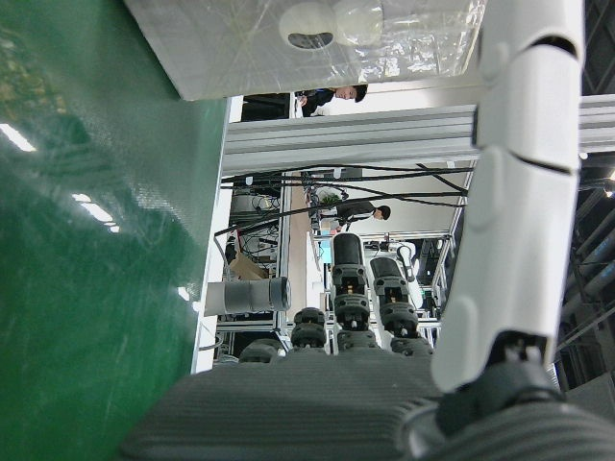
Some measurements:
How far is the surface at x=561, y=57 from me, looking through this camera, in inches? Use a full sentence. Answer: Along the camera's viewing axis, the surface at x=561, y=57 is 2.8 in out.
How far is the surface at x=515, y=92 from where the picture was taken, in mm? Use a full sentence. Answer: The surface at x=515, y=92 sits 71 mm from the camera.
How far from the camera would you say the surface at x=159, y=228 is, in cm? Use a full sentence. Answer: The estimated depth of the surface at x=159, y=228 from the camera is 22.1 cm.
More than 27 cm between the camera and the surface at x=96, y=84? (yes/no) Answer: No
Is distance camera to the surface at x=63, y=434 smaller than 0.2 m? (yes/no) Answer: Yes
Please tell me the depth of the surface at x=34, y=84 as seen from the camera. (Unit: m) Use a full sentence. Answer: The surface at x=34, y=84 sits 0.135 m from the camera.
